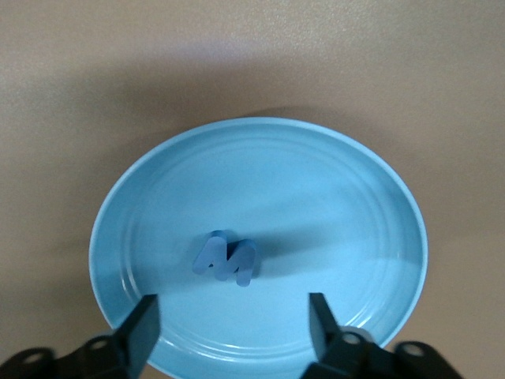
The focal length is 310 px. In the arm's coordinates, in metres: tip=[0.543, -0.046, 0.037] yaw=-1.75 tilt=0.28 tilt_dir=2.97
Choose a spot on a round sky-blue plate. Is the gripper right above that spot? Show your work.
Round sky-blue plate: at (260, 189)
Where the gripper would land: (236, 269)
Gap right in the picture ≈ 0.015 m
Gap up in the picture ≈ 0.051 m
Picture right, in the arm's axes = (cos(yaw), sin(yaw)) = (cos(-1.75), sin(-1.75)) = (-0.178, -0.984)
Picture up, in the arm's axes = (-sin(yaw), cos(yaw)) = (0.984, -0.178)
Move = gap right * picture right + gap up * picture up = 0.015 * (-0.178, -0.984) + 0.051 * (0.984, -0.178) = (0.048, -0.024) m
Target = tip + move = (0.543, -0.046) + (0.048, -0.024) = (0.591, -0.070) m
Length of the move = sqrt(0.048^2 + (-0.024)^2) = 0.054 m
Lined up (within 0.02 m)? 0.054 >= 0.02, so no
